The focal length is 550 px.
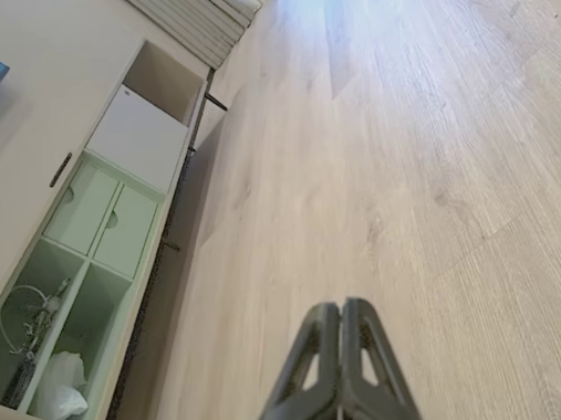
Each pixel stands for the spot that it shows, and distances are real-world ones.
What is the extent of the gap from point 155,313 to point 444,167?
1329 millimetres

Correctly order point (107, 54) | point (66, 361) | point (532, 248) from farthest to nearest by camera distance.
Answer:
point (107, 54) → point (66, 361) → point (532, 248)

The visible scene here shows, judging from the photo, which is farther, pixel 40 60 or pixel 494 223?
pixel 40 60

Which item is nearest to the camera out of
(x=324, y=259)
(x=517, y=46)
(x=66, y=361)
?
(x=517, y=46)

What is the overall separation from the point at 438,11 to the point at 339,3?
86.4cm

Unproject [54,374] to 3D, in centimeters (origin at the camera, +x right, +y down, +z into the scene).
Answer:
(-57.1, 42.2, 145.1)

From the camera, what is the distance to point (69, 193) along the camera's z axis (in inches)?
68.15

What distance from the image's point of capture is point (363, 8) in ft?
5.921

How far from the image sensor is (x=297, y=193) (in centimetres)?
146.1

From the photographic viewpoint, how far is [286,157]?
5.497 feet

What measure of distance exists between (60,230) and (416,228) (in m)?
1.097

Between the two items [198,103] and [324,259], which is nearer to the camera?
[324,259]

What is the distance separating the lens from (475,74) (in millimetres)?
1021

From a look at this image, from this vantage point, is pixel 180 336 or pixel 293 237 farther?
pixel 180 336

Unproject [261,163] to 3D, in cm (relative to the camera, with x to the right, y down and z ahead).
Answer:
(-5.7, -15.4, 186.4)

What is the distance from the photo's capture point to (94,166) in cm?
187.0

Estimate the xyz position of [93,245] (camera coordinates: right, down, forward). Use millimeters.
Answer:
(-535, 107, 1652)

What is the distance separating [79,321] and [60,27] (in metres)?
1.802

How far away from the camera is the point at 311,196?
53.74 inches

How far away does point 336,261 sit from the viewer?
110.3cm

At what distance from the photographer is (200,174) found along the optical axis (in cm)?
252.4

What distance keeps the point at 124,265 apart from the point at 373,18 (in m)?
1.059

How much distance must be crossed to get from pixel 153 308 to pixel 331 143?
98.5 cm
